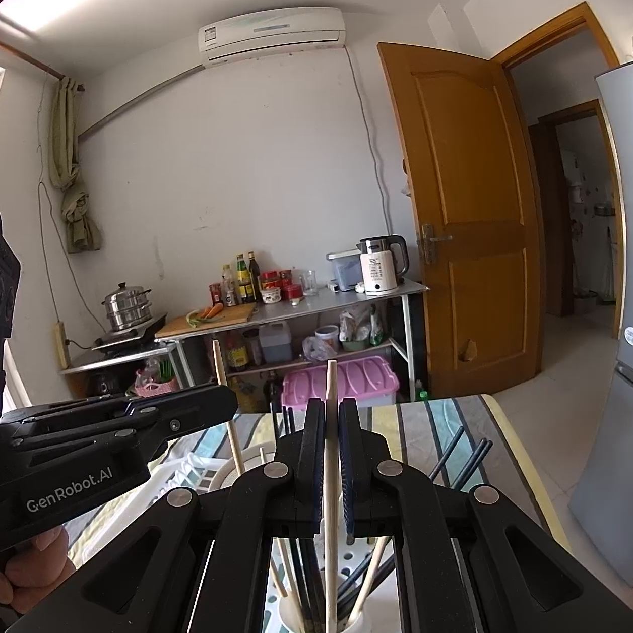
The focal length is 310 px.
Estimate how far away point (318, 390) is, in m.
1.432
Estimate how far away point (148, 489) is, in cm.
38.2
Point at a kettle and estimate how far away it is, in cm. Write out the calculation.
Pixel: (379, 263)
Edge pixels: (380, 236), (389, 292)
Apparent span = √((389 - 380)² + (292 - 236)²) = 57 px
Physical span ≈ 23.7 cm
Depth = focal length × physical span / apparent span = 310 × 23.7 / 57 = 128.9 cm
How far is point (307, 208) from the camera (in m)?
1.561
